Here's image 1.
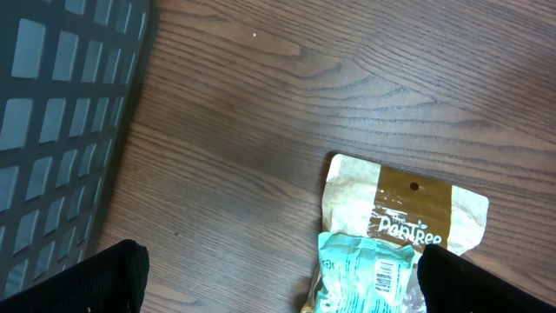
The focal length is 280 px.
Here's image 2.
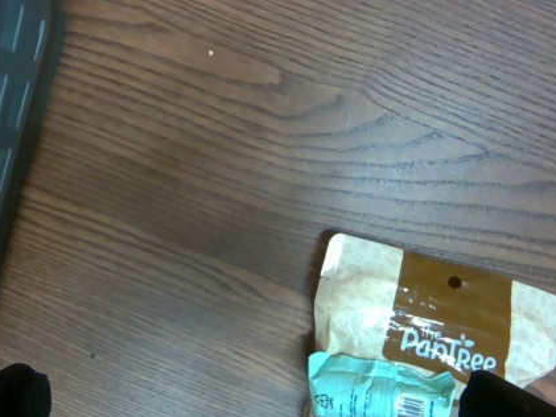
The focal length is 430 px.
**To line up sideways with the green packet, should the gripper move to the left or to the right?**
Right.

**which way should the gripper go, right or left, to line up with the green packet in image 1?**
Right.

